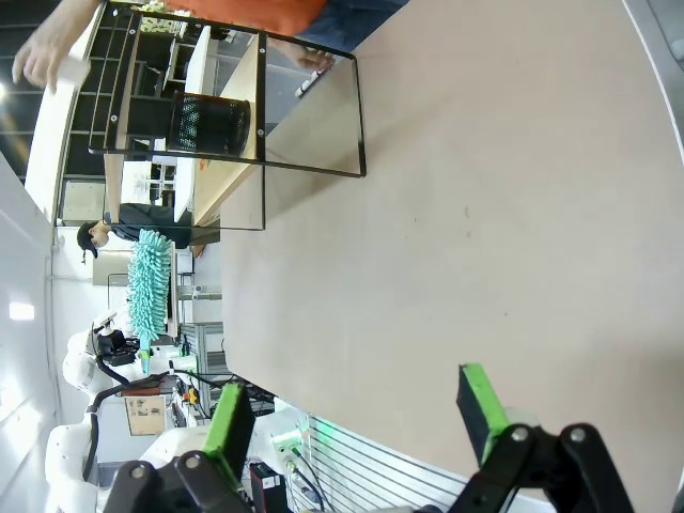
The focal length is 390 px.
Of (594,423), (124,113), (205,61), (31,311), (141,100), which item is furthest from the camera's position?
(141,100)

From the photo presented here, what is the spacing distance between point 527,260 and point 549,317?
0.183 feet

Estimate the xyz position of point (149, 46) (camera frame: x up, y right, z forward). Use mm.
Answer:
(3378, -2996, 4747)

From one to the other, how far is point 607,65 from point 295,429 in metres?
1.049

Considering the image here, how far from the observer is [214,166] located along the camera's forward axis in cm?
62.8

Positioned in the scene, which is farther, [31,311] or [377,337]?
[31,311]

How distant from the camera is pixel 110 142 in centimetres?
34.5

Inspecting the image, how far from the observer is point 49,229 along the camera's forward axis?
4.871 metres

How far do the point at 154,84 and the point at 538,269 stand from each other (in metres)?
6.207

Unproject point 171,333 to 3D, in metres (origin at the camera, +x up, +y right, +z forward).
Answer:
(-0.445, -1.098, 2.276)

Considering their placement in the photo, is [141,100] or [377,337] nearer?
[377,337]

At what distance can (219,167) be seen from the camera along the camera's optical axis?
0.593m

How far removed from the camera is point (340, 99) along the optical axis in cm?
58.7

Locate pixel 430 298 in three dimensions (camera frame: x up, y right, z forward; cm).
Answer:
(-3.8, 9.9, 42.4)

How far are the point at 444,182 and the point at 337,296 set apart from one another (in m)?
0.265

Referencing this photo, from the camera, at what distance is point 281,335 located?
786 mm

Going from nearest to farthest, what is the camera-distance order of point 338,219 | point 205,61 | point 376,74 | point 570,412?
point 570,412
point 376,74
point 338,219
point 205,61

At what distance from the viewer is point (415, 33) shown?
431 mm

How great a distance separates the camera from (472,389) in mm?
115

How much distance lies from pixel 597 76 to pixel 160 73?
6.282 m

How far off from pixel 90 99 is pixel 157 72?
46.99 inches

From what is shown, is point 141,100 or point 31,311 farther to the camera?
point 141,100

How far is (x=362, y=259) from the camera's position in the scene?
1.756ft
